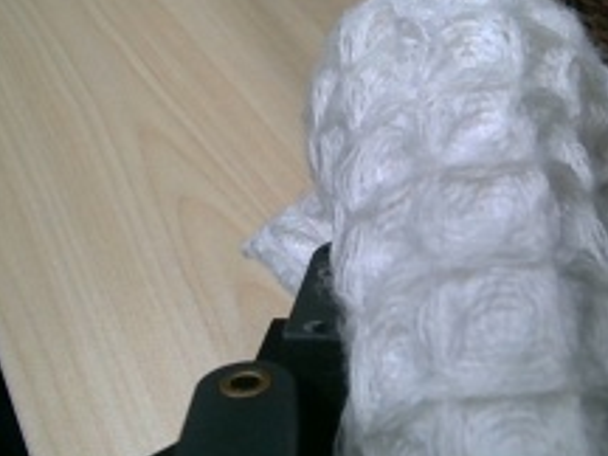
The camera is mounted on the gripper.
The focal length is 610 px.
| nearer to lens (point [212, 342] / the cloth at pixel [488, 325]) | cloth at pixel [488, 325] |
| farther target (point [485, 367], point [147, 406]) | point [147, 406] |
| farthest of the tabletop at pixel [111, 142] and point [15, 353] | tabletop at pixel [111, 142] |
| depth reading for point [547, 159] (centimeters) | 6 |
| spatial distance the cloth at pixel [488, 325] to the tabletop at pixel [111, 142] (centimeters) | 20 |
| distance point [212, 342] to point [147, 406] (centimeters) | 2 |
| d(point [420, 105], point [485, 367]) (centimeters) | 3 |
